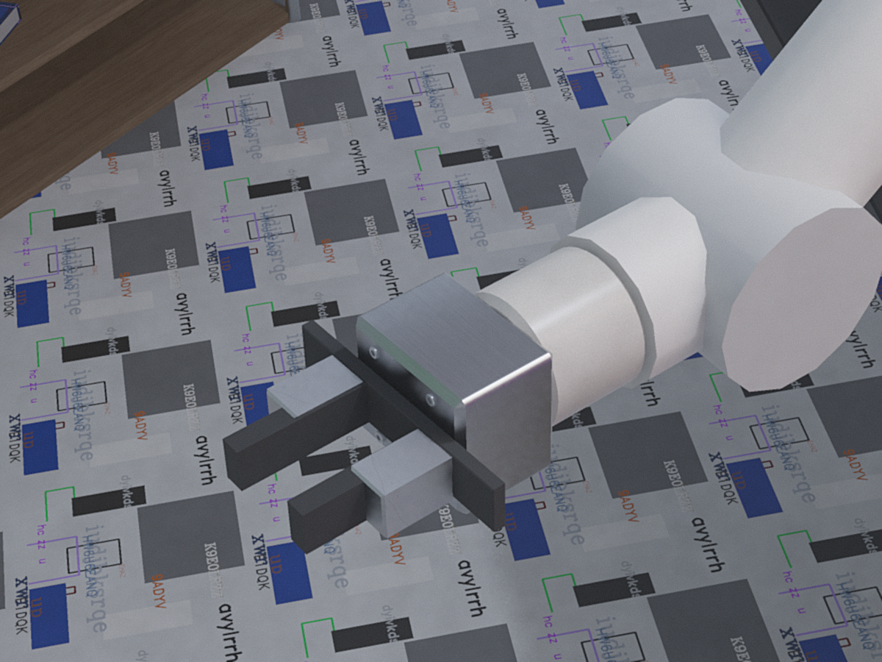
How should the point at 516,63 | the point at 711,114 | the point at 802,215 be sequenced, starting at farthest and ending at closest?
the point at 516,63, the point at 711,114, the point at 802,215

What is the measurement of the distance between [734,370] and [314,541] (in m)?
0.189

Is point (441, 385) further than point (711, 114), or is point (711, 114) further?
point (711, 114)

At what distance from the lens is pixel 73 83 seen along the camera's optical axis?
8.612 ft

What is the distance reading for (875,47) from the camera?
2.550ft

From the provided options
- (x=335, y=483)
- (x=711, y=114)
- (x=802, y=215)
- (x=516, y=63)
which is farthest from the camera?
(x=516, y=63)

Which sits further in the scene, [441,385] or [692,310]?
[692,310]

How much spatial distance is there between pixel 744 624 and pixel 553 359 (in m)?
1.223

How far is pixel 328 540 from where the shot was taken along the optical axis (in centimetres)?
71.3

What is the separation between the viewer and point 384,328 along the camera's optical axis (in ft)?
2.439

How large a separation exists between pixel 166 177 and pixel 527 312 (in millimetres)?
1786

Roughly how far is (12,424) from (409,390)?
1.513 metres

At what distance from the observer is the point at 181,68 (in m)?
2.636

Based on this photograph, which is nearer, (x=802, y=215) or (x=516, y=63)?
(x=802, y=215)

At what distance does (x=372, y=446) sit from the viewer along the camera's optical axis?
212.0 centimetres

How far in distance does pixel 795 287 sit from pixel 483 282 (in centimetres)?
152.1

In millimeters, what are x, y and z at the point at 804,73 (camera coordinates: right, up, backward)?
(142, 100, -788)

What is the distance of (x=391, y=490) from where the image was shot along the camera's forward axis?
704 millimetres

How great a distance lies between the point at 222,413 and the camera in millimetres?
2170

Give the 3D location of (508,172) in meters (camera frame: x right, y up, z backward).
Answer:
(0.082, 0.193, -2.452)

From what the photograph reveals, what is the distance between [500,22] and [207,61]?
1.291ft

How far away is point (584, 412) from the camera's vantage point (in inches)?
84.18

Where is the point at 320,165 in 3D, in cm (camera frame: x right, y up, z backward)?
(-14.8, 20.3, -248.5)
